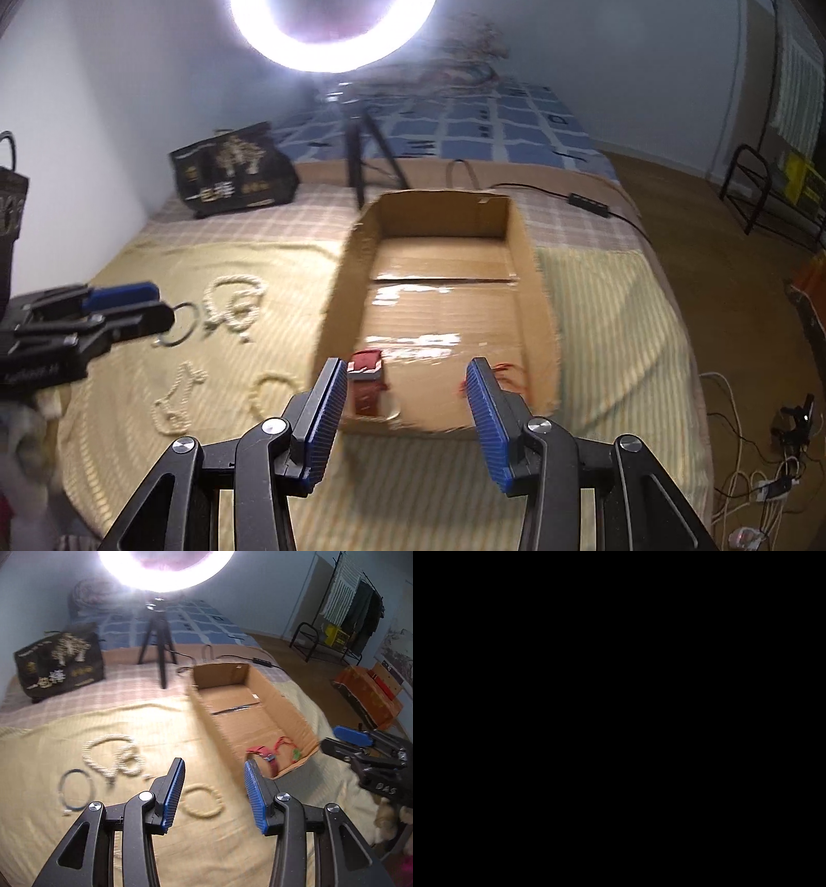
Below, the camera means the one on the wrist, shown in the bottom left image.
<question>Could you tell me how far apart the green pendant located at 296,756 and the red watch strap located at 265,758 really are in cm? A rough figure will do. Return JSON.</question>
<answer>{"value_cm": 12}</answer>
<question>Work out which of point 169,754 and the red watch strap located at 265,758 is closer to the camera. Return JSON.</question>
<answer>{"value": "red watch strap located at 265,758"}</answer>
<question>Give me the depth of the tripod located at 159,651. (in cm) A rough figure will do. Return JSON.</question>
<answer>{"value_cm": 36}</answer>
<question>Which is at a greater distance from the camera, the cardboard box located at 289,713 or point 245,688? Return JSON.</question>
<answer>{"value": "point 245,688"}</answer>
<question>For this photo, is the green pendant located at 296,756 or point 165,845 closer to the camera? Return JSON.</question>
<answer>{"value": "point 165,845"}</answer>
<question>Which is further off, point 291,811 or point 180,617? Return JSON.</question>
<answer>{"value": "point 180,617"}</answer>
<question>Work out how far point 357,738 is from the camera's viewpoint. (in cm) A rough figure will do. Return JSON.</question>
<answer>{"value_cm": 16}</answer>
<question>Depth of point 356,696 from the viewer in cm? A rough figure will do. Return JSON.</question>
<answer>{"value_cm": 115}</answer>
